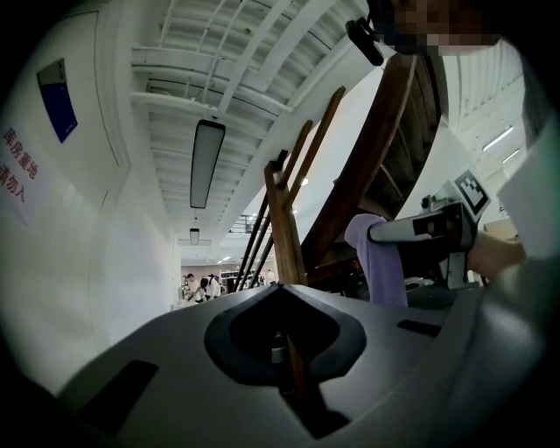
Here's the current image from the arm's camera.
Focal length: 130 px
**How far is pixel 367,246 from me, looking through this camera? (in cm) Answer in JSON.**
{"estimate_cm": 16.2}

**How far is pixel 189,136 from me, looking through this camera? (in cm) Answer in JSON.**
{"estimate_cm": 99.2}

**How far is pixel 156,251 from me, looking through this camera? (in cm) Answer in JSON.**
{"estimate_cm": 148.7}

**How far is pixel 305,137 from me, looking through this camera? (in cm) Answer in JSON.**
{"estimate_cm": 94.2}

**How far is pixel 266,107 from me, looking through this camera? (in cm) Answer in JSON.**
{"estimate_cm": 90.5}

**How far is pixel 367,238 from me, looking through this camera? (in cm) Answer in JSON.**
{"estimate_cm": 16.3}

